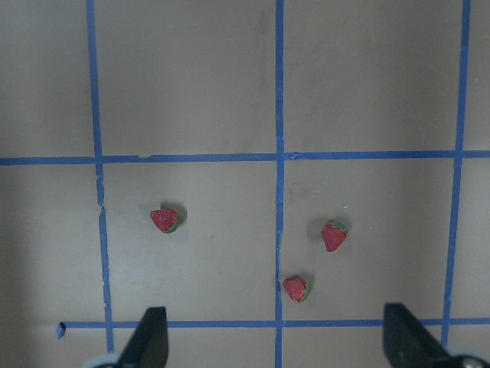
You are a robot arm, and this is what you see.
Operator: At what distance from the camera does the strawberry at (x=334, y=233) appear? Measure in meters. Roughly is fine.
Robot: 0.46
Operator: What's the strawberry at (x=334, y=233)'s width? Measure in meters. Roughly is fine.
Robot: 0.03
